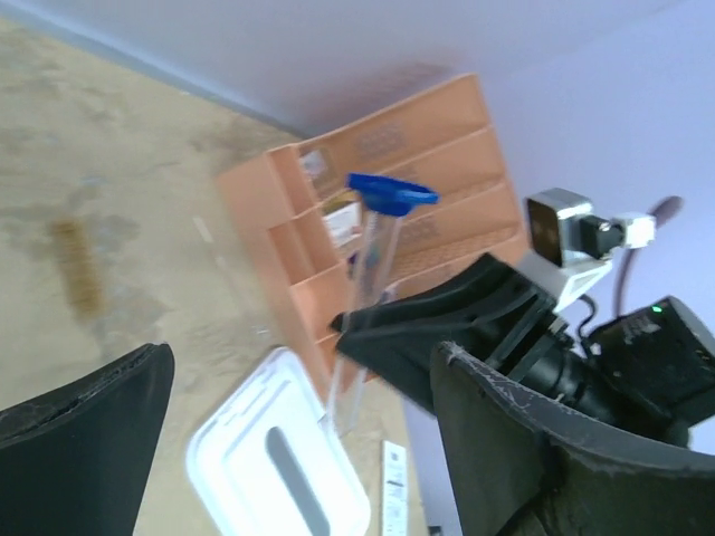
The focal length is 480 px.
The fingertips lie closer to one of the white lid at pixel (x=273, y=475) and the thin brush at pixel (x=72, y=242): the thin brush.
